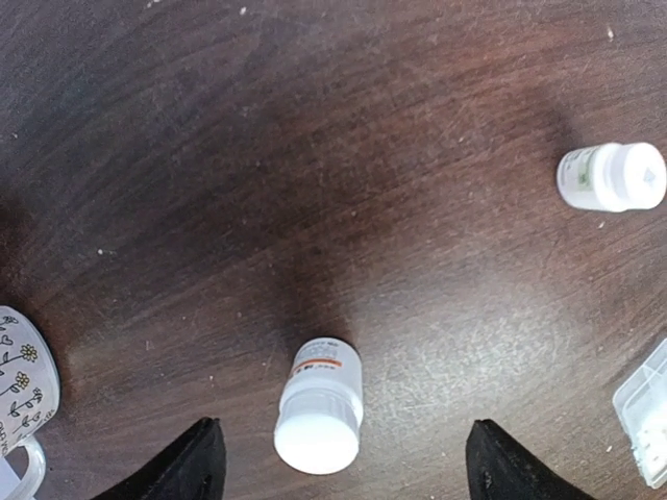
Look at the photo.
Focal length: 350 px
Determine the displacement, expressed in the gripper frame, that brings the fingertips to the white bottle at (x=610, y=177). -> Right 103 mm, up 72 mm, forward 50 mm
